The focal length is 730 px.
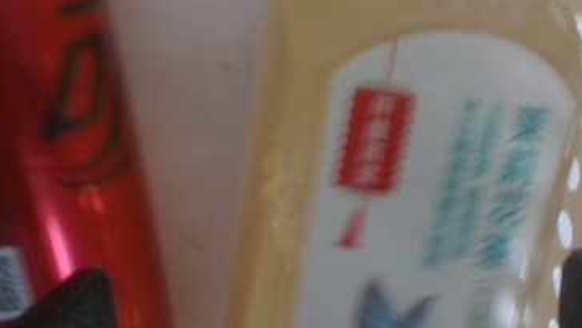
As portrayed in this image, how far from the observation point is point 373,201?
0.16m

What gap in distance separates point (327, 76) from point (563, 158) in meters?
0.06

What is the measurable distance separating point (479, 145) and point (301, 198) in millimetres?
40

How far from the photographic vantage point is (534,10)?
0.514ft

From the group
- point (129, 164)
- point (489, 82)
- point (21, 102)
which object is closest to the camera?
point (489, 82)

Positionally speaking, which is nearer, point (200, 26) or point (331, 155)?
point (331, 155)

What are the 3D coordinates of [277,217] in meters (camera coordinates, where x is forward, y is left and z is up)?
(0.164, 0.003, -0.012)

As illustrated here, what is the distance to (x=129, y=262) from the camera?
195 millimetres

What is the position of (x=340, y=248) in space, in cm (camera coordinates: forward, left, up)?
(16.2, -1.1, -1.9)

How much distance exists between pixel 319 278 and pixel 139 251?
58 mm

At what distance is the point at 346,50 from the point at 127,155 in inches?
2.84

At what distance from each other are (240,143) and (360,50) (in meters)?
0.07

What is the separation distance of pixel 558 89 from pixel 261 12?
0.08 meters

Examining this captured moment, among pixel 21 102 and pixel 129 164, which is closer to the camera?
pixel 21 102

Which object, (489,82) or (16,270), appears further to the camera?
(16,270)

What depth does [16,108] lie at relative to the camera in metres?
0.17

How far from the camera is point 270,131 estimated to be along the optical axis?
0.552 ft

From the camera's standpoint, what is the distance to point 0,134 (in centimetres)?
17.2

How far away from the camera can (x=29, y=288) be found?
0.606 ft

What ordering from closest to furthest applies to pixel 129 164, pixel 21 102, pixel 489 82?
1. pixel 489 82
2. pixel 21 102
3. pixel 129 164

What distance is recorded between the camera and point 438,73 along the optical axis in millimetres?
147

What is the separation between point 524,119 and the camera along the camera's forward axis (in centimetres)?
15.3

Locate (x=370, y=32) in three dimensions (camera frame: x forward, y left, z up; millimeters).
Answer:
(147, -16, 27)
